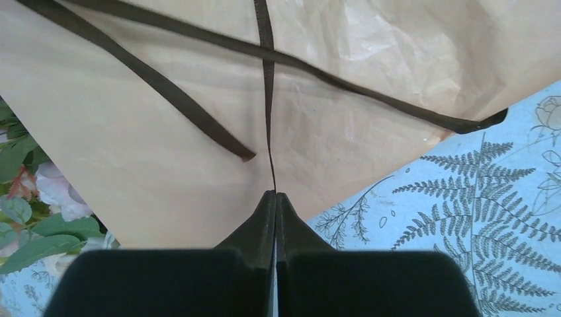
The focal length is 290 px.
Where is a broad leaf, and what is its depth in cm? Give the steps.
Position in the image: (83, 228)
Opposite edges: (38, 223), (99, 229)
Apparent size = √((99 − 38)² + (229 − 223)²) = 61 px
Actual size ≈ 4.2 cm
Depth = focal length × actual size / apparent size = 290 × 4.2 / 61 = 20.0 cm
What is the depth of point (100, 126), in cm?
16.1
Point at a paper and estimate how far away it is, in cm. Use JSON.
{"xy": [458, 56], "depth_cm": 12.1}
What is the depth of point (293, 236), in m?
0.09
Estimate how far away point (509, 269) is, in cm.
17.8
